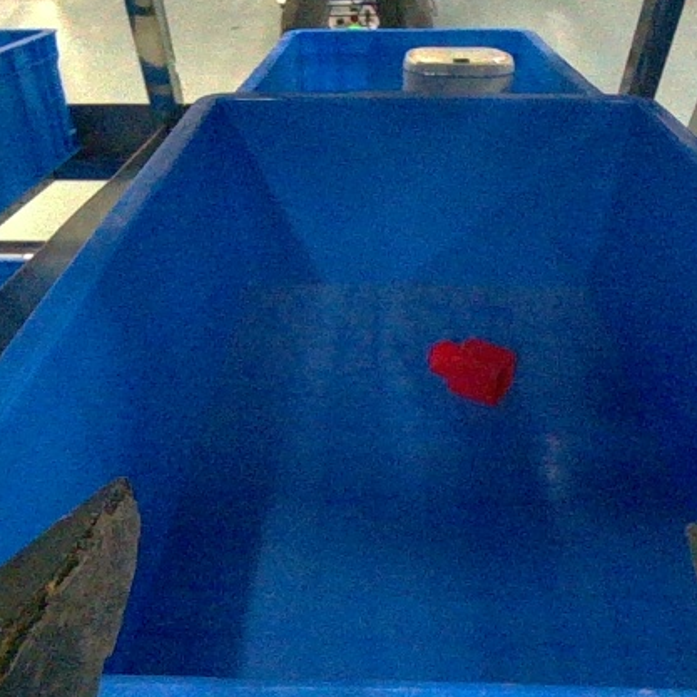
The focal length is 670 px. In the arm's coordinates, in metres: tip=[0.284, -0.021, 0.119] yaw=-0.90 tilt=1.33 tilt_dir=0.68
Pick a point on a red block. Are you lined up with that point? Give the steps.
Red block: pixel (473, 368)
Going straight down, the gripper lands at: (404, 688)
Error right in the picture ≈ 0.063 m
Error up in the picture ≈ 0.281 m
Picture right, in the arm's axes = (cos(yaw), sin(yaw)) = (cos(-0.90), sin(-0.90)) = (0.622, -0.783)
Picture up, in the arm's axes = (-sin(yaw), cos(yaw)) = (0.783, 0.622)
Move = error right * picture right + error up * picture up = 0.063 * (0.622, -0.783) + 0.281 * (0.783, 0.622) = (0.259, 0.125) m
Target = tip + move = (0.284, -0.021) + (0.259, 0.125) = (0.543, 0.104) m
Distance to move = sqrt(0.259^2 + 0.125^2) = 0.288 m
Lined up (within 0.02 m)? 0.288 >= 0.02, so no
